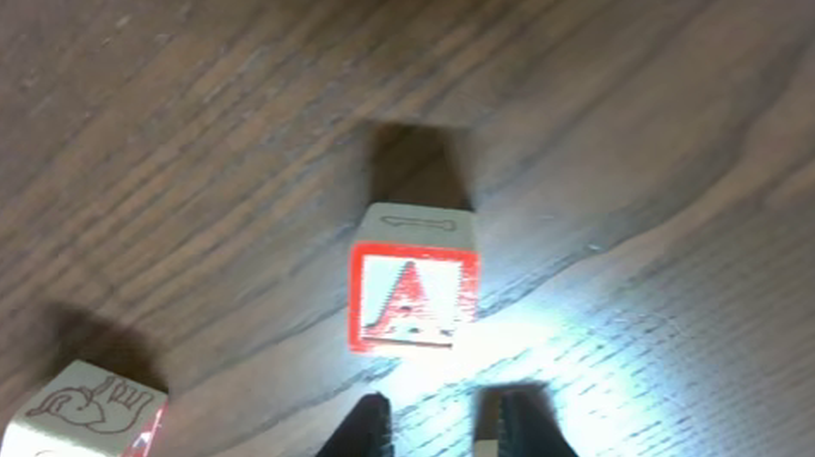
Operator: Which way, right or left, should the robot turn its wrist to bring the cow drawing to the middle of the picture? Format: JSON
Robot: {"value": "left"}
Operator: To drag a cursor across this photo from the cow drawing to the cube near [415, 253], which way would you move the mouse, left or right? Format: JSON
Robot: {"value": "right"}
Operator: If the image is covered over from the top downward, is the cube near [415, 253] hidden before the cow drawing? Format: JSON
Robot: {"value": "yes"}
